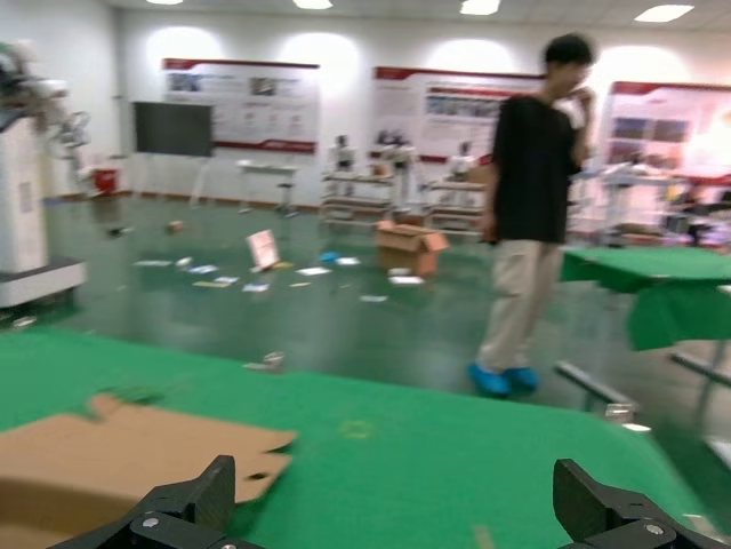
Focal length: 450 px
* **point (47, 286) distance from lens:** 286.2 centimeters
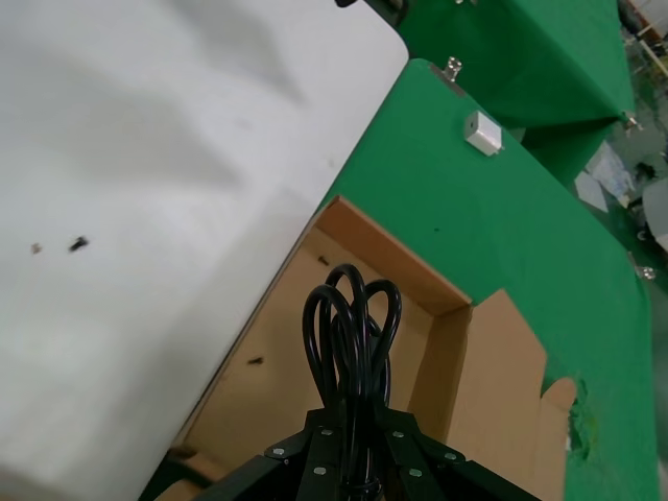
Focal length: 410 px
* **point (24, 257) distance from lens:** 26.9 centimeters
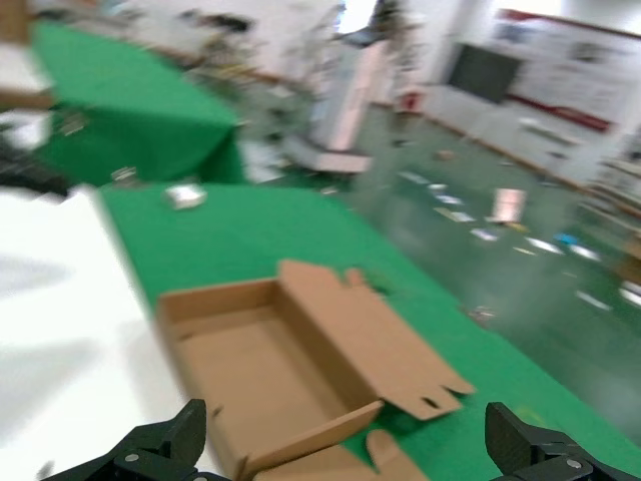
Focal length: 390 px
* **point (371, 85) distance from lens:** 321.0 centimeters
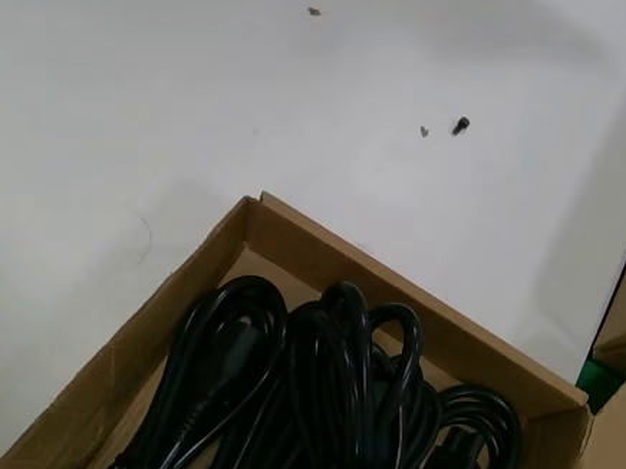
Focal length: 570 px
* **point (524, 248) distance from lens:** 33.2 centimeters
